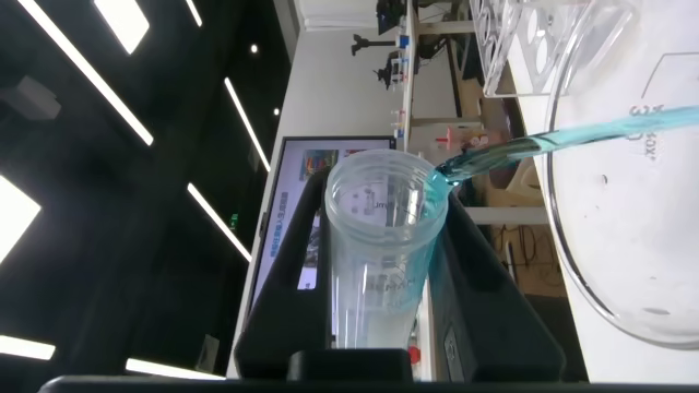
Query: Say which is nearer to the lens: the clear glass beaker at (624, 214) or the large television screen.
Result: the clear glass beaker
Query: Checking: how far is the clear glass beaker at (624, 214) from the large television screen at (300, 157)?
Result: 3.266 meters
